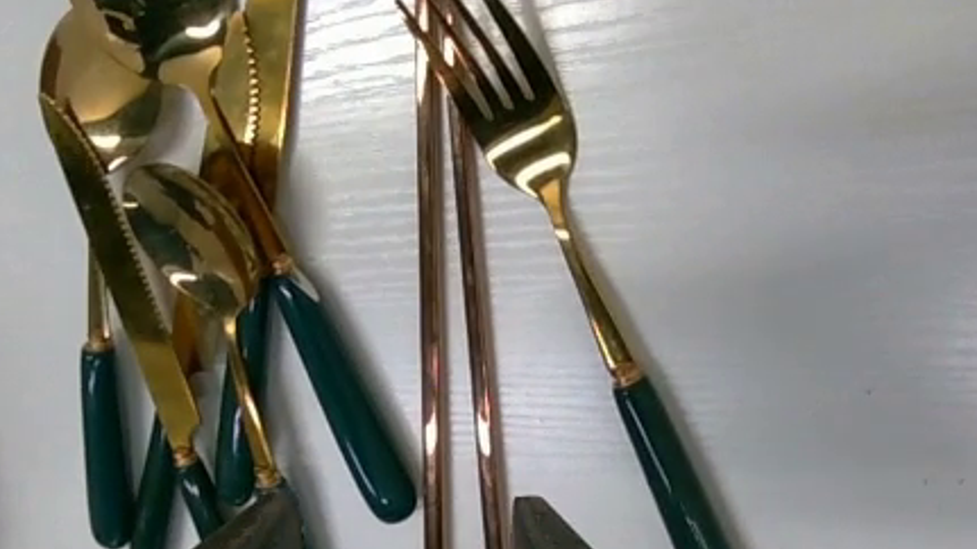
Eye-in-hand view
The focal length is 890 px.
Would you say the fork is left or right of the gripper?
right

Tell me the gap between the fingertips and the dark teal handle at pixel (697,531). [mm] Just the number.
118

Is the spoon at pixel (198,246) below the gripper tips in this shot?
no

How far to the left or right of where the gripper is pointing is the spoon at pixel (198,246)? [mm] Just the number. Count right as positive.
-57

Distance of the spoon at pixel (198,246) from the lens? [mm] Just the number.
230

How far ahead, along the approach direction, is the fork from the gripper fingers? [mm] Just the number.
109

